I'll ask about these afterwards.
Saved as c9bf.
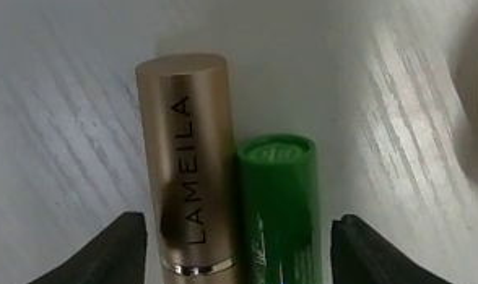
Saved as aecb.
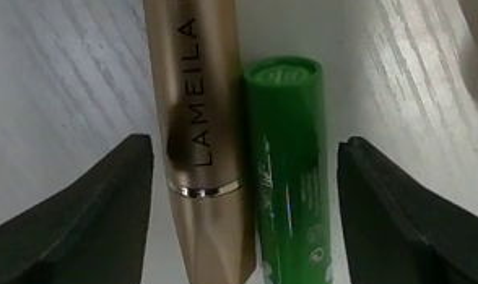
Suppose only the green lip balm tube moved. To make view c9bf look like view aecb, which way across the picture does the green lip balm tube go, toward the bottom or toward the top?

toward the top

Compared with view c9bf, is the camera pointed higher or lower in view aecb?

lower

